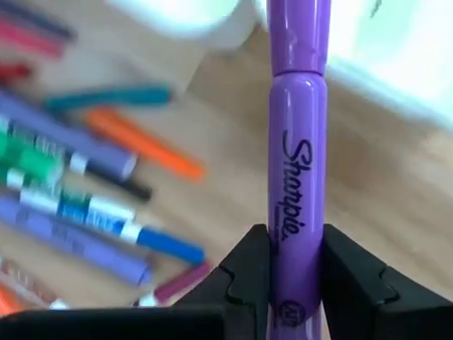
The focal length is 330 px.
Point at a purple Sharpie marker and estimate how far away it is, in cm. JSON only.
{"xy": [107, 155], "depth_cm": 21.6}
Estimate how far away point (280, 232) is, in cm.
8.7
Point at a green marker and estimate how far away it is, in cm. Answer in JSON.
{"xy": [4, 147], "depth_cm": 21.9}
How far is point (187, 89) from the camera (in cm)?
21.9
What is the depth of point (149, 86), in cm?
21.9
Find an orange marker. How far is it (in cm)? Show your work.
Pixel: (109, 124)
Edges: (88, 111), (202, 176)
Apparent size = √((202 − 88)² + (176 − 111)²) = 131 px
Actual size ≈ 9.0 cm
Distance from the camera = focal length × actual size / apparent size = 330 × 9.0 / 131 = 22.7 cm
